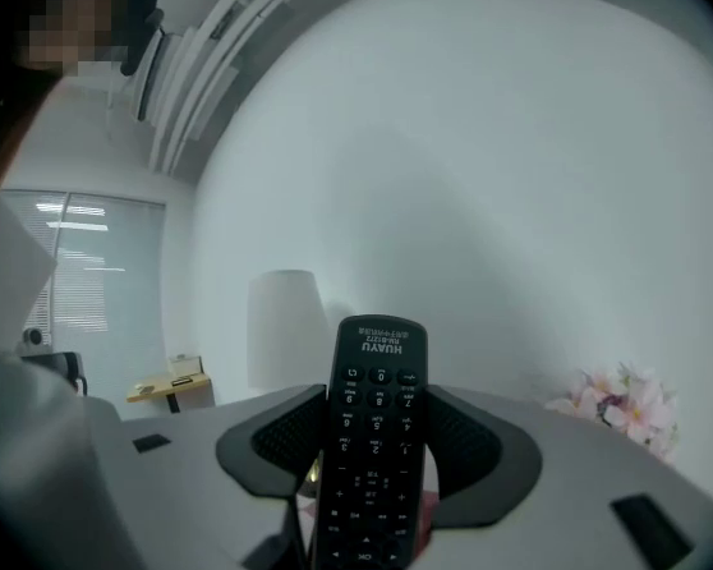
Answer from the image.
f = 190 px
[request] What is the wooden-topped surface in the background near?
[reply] It is near the window with blinds.
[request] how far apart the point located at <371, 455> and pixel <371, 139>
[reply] 18.5 inches
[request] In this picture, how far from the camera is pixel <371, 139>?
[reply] 13.6 inches
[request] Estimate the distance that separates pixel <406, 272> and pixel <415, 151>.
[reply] 8.5 inches
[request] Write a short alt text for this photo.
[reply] A wide-angle view of a black HUAYU remote between two dark gripper fingers in front of a plain wall.
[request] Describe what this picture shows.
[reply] A gripper holds a black remote control with number buttons in a pale room, with a white lampshade, pink flowers and a window with blinds behind it.
